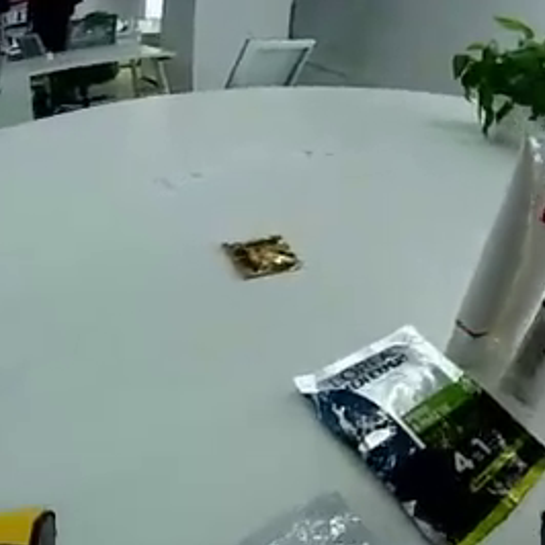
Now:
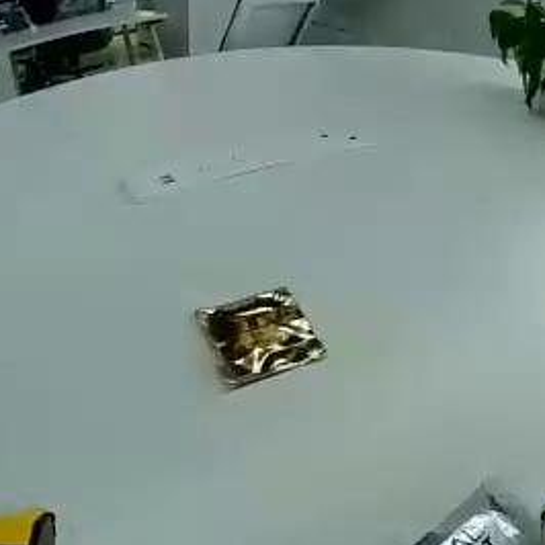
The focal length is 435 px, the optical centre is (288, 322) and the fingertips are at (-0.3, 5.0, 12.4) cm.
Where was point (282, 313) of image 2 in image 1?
[277, 246]
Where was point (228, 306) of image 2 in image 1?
[241, 242]
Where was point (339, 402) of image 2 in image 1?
[313, 289]
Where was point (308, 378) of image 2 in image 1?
[295, 278]
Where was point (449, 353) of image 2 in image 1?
[388, 272]
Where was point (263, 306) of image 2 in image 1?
[264, 243]
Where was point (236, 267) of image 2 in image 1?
[243, 223]
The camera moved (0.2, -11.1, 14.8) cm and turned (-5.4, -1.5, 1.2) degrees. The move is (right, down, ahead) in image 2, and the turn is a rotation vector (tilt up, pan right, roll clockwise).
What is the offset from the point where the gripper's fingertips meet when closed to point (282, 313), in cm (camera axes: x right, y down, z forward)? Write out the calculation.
In image 1: (277, 246)
Lens distortion: small
Without the rotation = (277, 246) rotated by (5.4, 1.5, -1.2) degrees = (286, 203)
Disparity in y = 203 − 313 = -110 px
Pixels from centre = 203 − 322 = -119 px
Depth = (focal length × move down − pixels from centre × move ahead) ÷ disparity = (435 × (-11.1) − (-119) × 14.8) ÷ (-110) = (-4828.5 − (-1761.2)) ÷ (-110) = -3067.3 ÷ (-110) = 27.9 cm
Right of the camera = (x − centre x) × depth ÷ focal length = (282 − 288) × 27.9 ÷ 435 = -0.4 cm
Down from the camera = (y − centre y) × depth ÷ focal length = (313 − 322) × 27.9 ÷ 435 = -0.6 cm
From the fingertips = (right, down, depth) − fingertips = (-0.4, -0.6, 27.9) − (-0.3, 5.0, 12.4) = (-0.1, -5.6, 15.5) cm
Would closing now pinch that exact spot? no
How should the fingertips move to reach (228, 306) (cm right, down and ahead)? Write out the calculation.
In image 1: (241, 242)
Lens distortion: small
Without the rotation = (241, 242) rotated by (5.4, 1.5, -1.2) degrees = (249, 200)
Disparity in y = 200 − 306 = -106 px
Pixels from centre = 200 − 322 = -122 px
Depth = (focal length × move down − pixels from centre × move ahead) ÷ disparity = (435 × (-11.1) − (-122) × 14.8) ÷ (-106) = (-4828.5 − (-1805.6)) ÷ (-106) = -3022.9 ÷ (-106) = 28.5 cm
Right of the camera = (x − centre x) × depth ÷ focal length = (228 − 288) × 28.5 ÷ 435 = -3.9 cm
Down from the camera = (y − centre y) × depth ÷ focal length = (306 − 322) × 28.5 ÷ 435 = -1.0 cm
From the fingertips = (right, down, depth) − fingertips = (-3.9, -1.0, 28.5) − (-0.3, 5.0, 12.4) = (-3.6, -6.0, 16.1) cm
Would closing now pinch that exact spot? no
